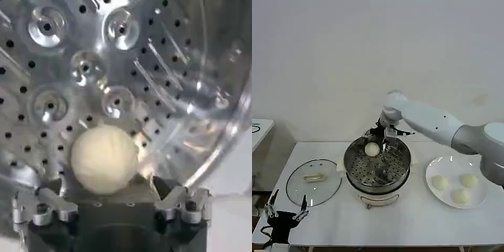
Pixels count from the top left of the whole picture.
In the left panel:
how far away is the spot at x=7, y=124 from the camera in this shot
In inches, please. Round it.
8 inches

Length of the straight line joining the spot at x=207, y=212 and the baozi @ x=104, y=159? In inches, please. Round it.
4 inches

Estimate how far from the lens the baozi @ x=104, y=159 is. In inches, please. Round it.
9 inches

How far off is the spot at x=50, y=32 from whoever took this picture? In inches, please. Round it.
8 inches

